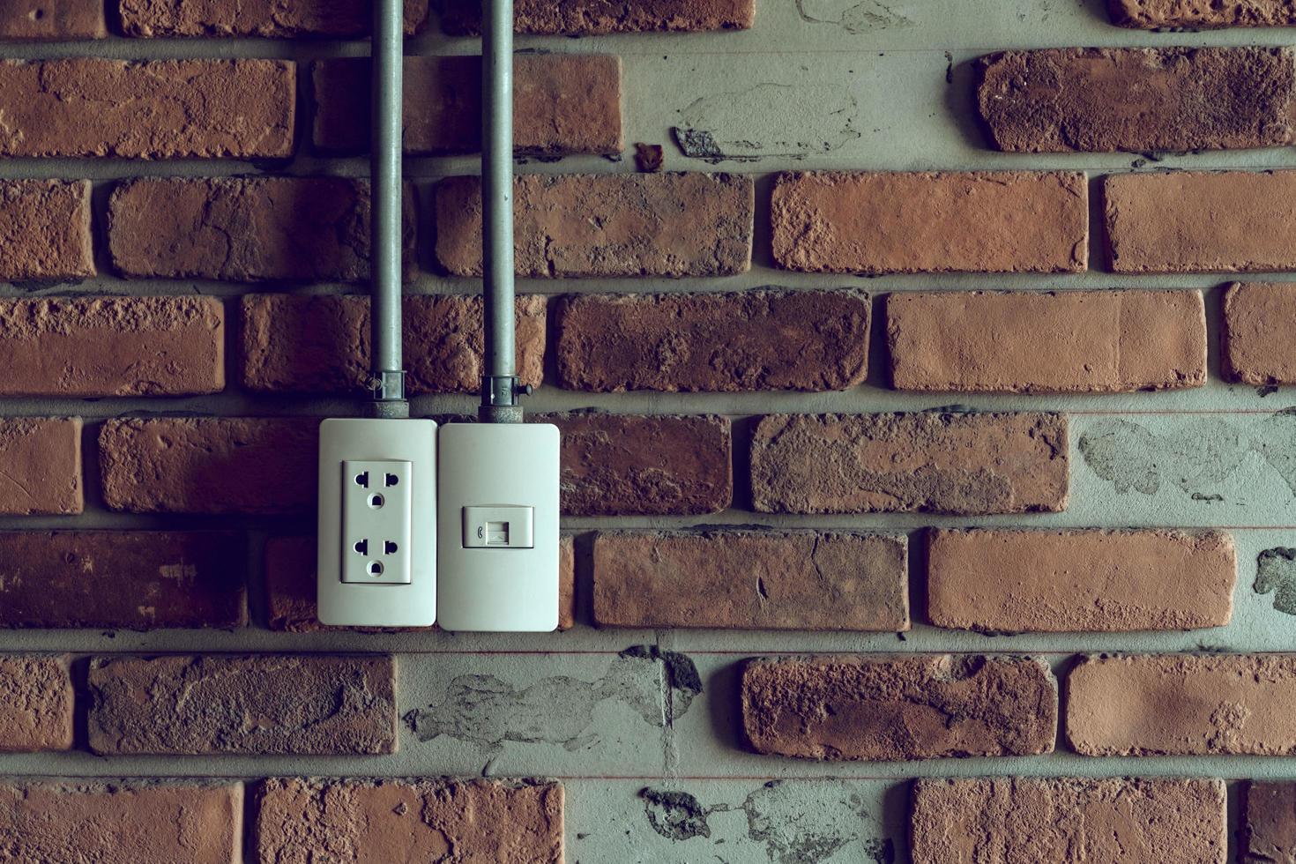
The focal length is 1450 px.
I need the width of the white plastic wall plate @ (504, 517). Tell me briefly.
=> About 67 mm, judging by the image.
Actual length of the weathered brick @ (608, 226), please. Tell me briefly.
=> It measures roughly 191 mm.
How long do you think the white plastic wall plate @ (504, 517) is? Tell me briefly.
=> 118 mm.
What is the longest dimension of the red brick @ (910, 464)? Tell me briefly.
=> close to 191 mm
